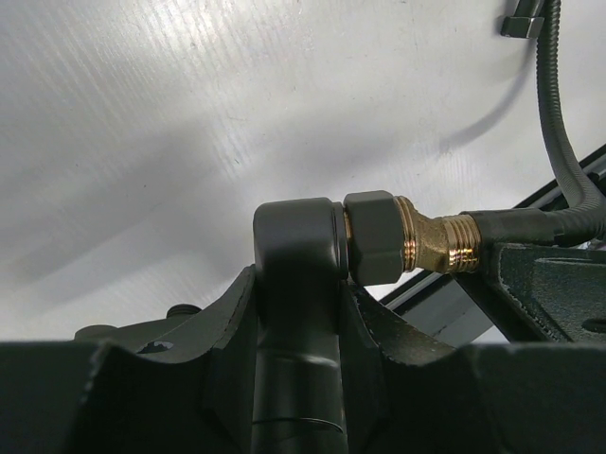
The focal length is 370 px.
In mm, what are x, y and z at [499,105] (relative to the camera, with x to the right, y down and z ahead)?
(158, -103, 298)

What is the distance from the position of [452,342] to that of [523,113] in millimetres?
262

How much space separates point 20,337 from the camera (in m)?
0.214

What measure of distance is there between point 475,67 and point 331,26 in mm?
125

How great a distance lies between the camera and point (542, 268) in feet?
0.393

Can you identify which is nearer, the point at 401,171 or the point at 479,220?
the point at 479,220

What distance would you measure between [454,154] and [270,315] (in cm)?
24.0

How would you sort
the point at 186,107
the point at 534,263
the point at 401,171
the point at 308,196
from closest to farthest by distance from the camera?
the point at 534,263 → the point at 186,107 → the point at 308,196 → the point at 401,171

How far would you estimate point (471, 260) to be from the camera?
12.7 cm

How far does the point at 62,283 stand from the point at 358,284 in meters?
0.178

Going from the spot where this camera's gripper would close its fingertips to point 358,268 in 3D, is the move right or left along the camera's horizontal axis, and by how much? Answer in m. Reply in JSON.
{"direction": "right", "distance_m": 0.019}

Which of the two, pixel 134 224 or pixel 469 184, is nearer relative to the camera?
pixel 134 224

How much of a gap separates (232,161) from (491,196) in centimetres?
25.5

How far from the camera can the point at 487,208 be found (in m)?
0.356

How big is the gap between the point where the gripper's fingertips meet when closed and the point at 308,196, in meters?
0.116

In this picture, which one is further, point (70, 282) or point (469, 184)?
point (469, 184)

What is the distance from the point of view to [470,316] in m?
0.426

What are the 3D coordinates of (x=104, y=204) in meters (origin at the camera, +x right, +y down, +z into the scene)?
(-0.109, -0.015, 0.200)

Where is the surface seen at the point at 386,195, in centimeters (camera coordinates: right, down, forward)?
(2.7, -1.3, 12.5)

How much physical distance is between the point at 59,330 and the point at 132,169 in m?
0.111

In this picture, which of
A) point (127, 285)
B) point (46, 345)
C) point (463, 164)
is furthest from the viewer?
point (463, 164)

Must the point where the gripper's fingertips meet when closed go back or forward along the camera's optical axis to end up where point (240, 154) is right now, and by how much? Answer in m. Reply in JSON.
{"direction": "forward", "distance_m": 0.072}

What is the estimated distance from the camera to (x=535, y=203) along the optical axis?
15.27 inches

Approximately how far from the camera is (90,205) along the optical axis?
0.197m

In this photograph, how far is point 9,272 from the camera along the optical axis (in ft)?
0.640

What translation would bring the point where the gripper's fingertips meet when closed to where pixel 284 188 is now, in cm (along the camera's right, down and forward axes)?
(-1.2, -4.6, 9.7)

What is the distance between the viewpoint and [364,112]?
0.245m
